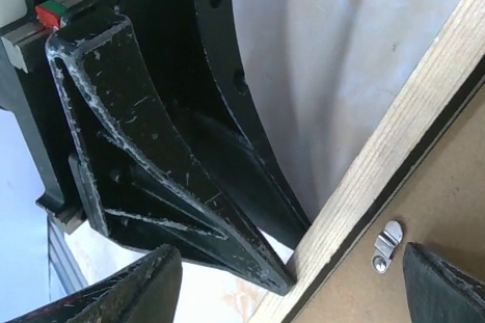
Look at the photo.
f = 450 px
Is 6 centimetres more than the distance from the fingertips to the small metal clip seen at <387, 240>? Yes.
